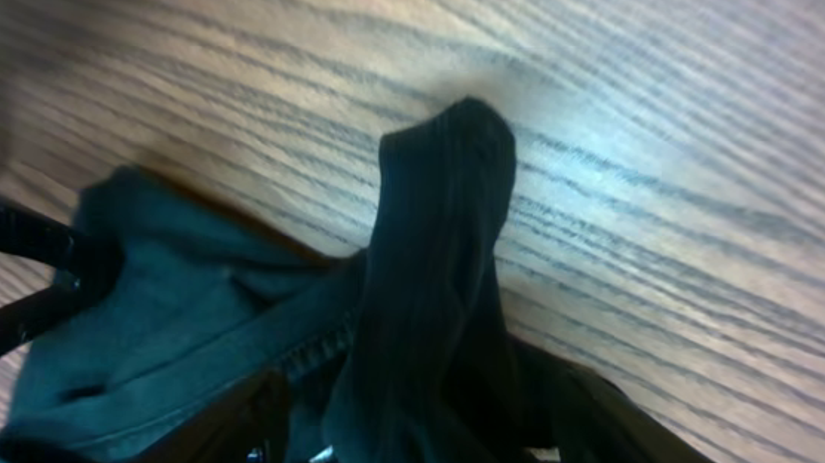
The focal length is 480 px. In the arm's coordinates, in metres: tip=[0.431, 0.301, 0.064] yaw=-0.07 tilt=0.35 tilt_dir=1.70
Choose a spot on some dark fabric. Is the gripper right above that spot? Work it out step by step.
Dark fabric: pixel (429, 396)
Going straight down, the gripper lands at: (432, 319)
Offset right in the image ~ 0.000 m
Offset up in the image ~ -0.022 m
Image right, in the arm's axes = (cos(yaw), sin(yaw)) = (cos(-0.07), sin(-0.07)) = (0.998, -0.070)
Image up, in the arm's axes = (-sin(yaw), cos(yaw)) = (0.070, 0.998)
Move = offset right * image right + offset up * image up = 0.000 * (0.998, -0.070) + (-0.022) * (0.070, 0.998) = (-0.002, -0.022) m
Goal = tip + move = (0.431, 0.301) + (-0.002, -0.022) = (0.429, 0.279) m
Distance to move = sqrt((-0.002)**2 + (-0.022)**2) = 0.022 m
Lined up (within 0.02 m)? 0.022 >= 0.02, so no
